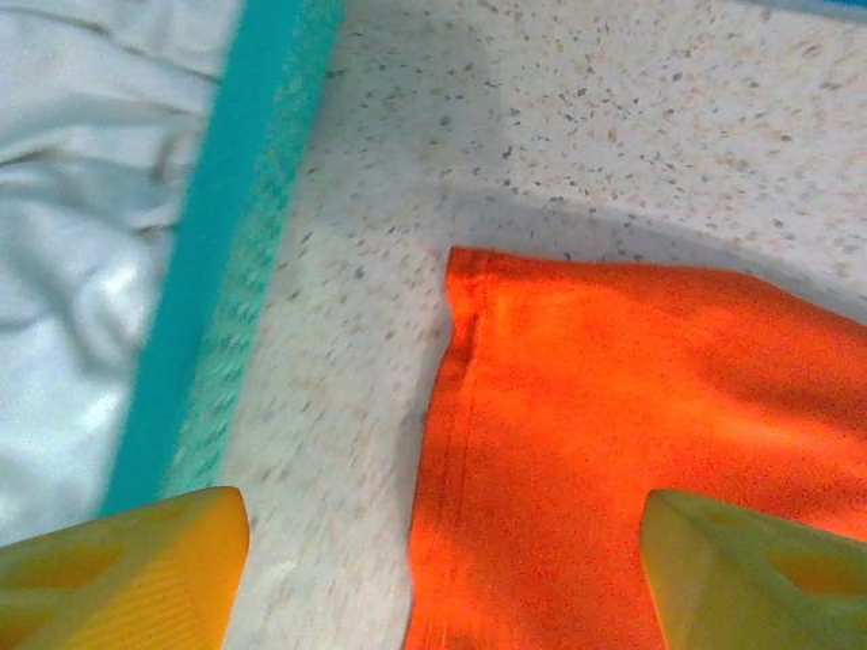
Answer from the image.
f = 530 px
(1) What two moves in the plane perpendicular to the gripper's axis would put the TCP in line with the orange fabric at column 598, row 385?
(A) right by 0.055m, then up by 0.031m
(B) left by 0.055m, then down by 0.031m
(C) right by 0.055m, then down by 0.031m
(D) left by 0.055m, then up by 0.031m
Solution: C
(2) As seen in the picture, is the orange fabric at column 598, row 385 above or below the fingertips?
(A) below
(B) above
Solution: B
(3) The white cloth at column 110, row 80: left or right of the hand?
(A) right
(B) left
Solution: B
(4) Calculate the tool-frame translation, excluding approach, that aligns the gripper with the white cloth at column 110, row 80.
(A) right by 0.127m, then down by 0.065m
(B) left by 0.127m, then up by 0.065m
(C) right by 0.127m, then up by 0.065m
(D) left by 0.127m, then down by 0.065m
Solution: B
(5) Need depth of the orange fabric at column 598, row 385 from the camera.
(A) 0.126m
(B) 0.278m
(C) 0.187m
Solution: C
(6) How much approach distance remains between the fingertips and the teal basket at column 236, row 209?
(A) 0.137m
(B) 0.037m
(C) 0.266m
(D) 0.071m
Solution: B
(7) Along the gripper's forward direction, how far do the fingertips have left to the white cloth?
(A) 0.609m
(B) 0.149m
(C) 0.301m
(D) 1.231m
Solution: B
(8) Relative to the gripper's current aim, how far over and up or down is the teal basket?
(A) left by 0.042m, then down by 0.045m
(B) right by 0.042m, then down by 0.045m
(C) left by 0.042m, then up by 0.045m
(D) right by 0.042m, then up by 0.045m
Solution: C
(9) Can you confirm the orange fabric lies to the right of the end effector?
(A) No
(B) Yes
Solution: B
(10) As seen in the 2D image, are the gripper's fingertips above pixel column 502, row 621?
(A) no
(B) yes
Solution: B
